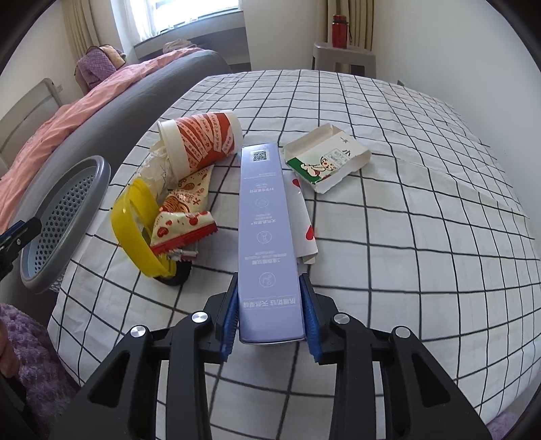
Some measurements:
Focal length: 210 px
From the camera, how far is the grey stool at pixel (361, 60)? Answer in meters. approx. 0.633 meters
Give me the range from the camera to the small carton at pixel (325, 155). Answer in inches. approx. 7.4 inches
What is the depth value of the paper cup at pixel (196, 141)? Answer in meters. approx. 0.175 meters
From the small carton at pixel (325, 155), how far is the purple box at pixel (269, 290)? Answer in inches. approx. 5.6 inches
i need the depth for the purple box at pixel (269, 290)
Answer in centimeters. approx. 10.4 centimeters
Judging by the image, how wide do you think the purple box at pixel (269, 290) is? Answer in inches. approx. 1.2 inches
